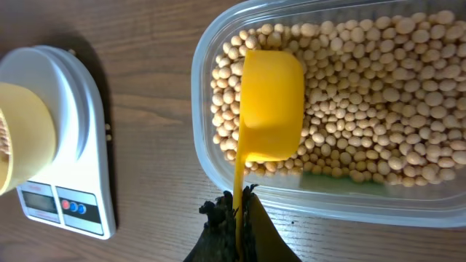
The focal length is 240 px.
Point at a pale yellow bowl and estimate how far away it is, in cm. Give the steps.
Pixel: (25, 113)
Endpoints: (28, 89), (28, 179)
Apparent size = 179 - 89 = 90 px
Real size ~ 8.8 cm
Distance from the camera = focal length * real size / apparent size = 240 * 8.8 / 90 = 23.5 cm
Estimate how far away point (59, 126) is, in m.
0.241
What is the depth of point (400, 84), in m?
0.131
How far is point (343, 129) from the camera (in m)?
0.148
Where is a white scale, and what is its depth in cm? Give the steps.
Pixel: (65, 199)
Endpoints: (44, 46), (72, 231)
Apparent size = sqrt((72 - 44)**2 + (231 - 46)**2) = 187 px
Real size ~ 22.0 cm
Distance from the camera = focal length * real size / apparent size = 240 * 22.0 / 187 = 28.2 cm
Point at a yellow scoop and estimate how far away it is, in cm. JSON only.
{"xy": [272, 81], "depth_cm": 12.2}
